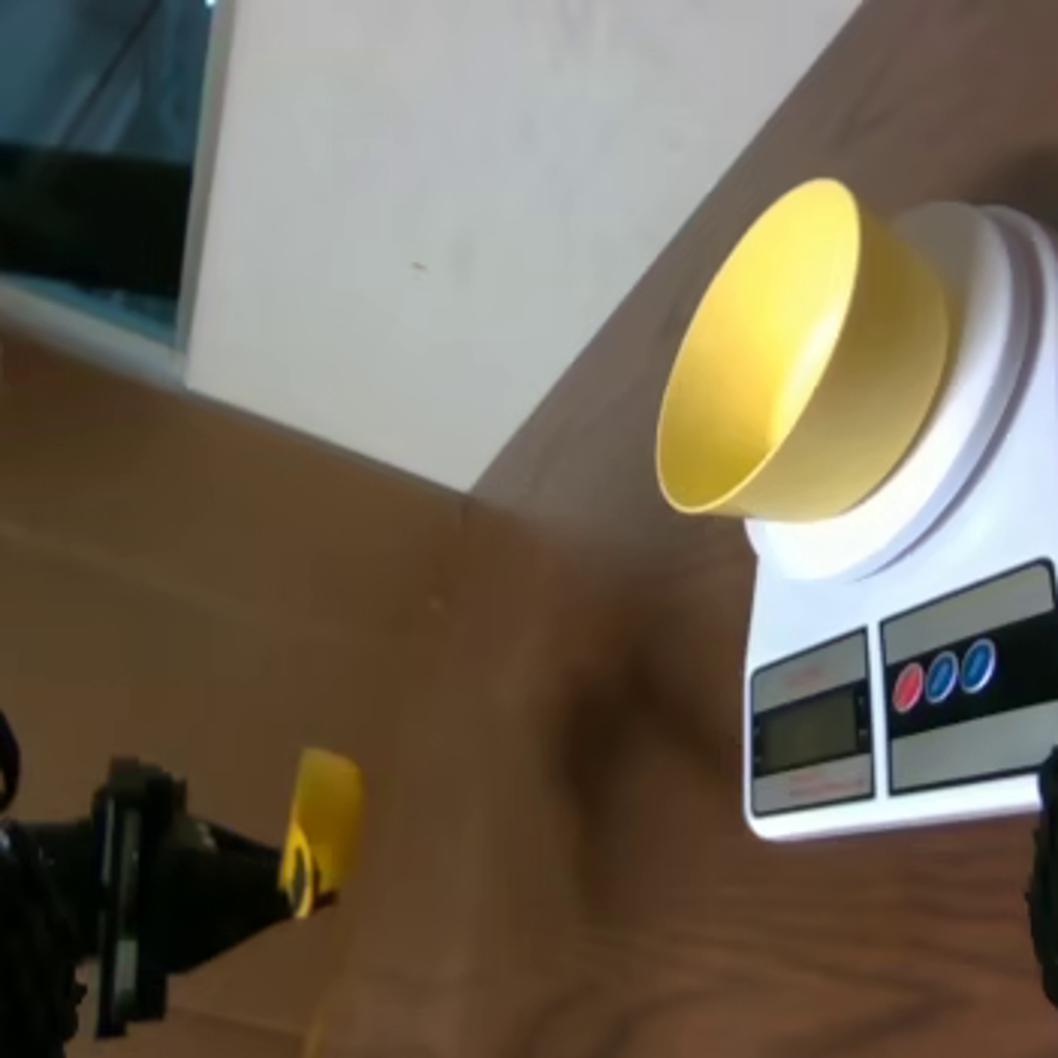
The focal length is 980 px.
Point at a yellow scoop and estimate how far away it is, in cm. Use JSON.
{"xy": [848, 378], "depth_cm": 27.8}
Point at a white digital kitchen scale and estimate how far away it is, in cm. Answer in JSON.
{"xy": [929, 646], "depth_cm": 29.0}
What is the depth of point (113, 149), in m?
0.927
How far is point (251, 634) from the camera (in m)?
1.043
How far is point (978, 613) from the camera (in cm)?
27.5
